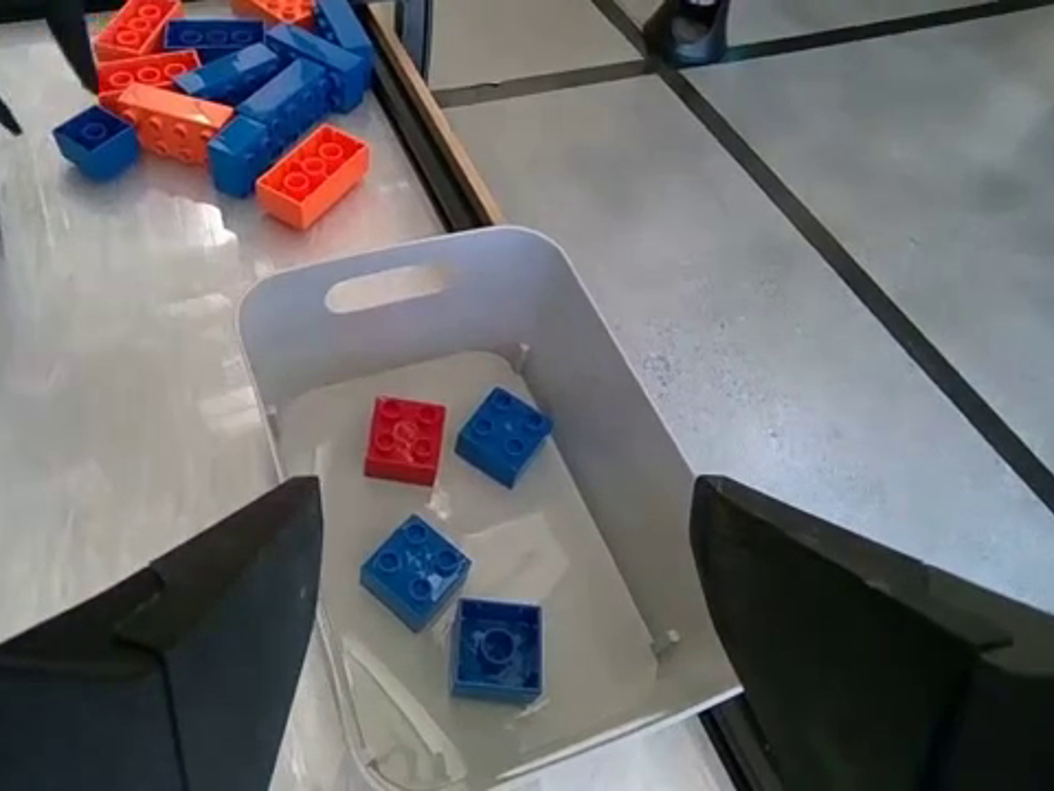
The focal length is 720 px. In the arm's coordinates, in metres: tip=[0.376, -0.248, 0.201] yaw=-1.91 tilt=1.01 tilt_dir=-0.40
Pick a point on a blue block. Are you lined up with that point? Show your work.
Blue block: at (416, 570)
Spot straight below the gripper: (411, 759)
Offset right in the picture ~ -0.001 m
Offset up in the picture ~ 0.063 m
Picture right, in the arm's axes = (cos(yaw), sin(yaw)) = (cos(-1.91), sin(-1.91)) = (-0.333, -0.943)
Picture up, in the arm's axes = (-sin(yaw), cos(yaw)) = (0.943, -0.333)
Move = offset right * picture right + offset up * picture up = -0.001 * (-0.333, -0.943) + 0.063 * (0.943, -0.333) = (0.060, -0.020) m
Target = tip + move = (0.376, -0.248) + (0.060, -0.020) = (0.436, -0.268) m
Distance to move = sqrt(0.060**2 + (-0.020)**2) = 0.063 m
Lined up (within 0.02 m)? 0.063 >= 0.02, so no
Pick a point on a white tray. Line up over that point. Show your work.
White tray: at (435, 319)
Spot straight below the gripper: (411, 759)
Offset right in the picture ~ 0.004 m
Offset up in the picture ~ 0.175 m
Picture right, in the arm's axes = (cos(yaw), sin(yaw)) = (cos(-1.91), sin(-1.91)) = (-0.333, -0.943)
Picture up, in the arm's axes = (-sin(yaw), cos(yaw)) = (0.943, -0.333)
Move = offset right * picture right + offset up * picture up = 0.004 * (-0.333, -0.943) + 0.175 * (0.943, -0.333) = (0.164, -0.062) m
Target = tip + move = (0.376, -0.248) + (0.164, -0.062) = (0.540, -0.310) m
Distance to move = sqrt(0.164**2 + (-0.062)**2) = 0.175 m
Lined up before moving (within 0.02 m)? 0.175 >= 0.02, so no
